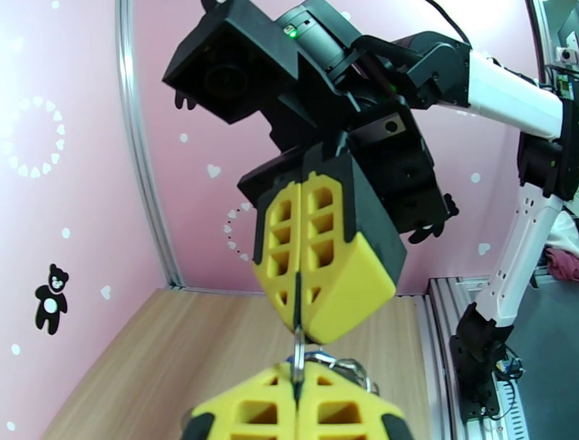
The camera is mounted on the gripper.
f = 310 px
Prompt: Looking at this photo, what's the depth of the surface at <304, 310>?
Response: 10.4 cm

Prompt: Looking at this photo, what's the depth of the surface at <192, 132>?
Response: 68.0 cm

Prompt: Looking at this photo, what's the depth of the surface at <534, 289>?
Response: 56.4 cm

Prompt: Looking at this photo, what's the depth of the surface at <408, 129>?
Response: 12.9 cm

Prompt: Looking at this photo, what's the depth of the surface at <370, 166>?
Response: 14.3 cm

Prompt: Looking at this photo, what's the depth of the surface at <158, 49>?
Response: 60.2 cm

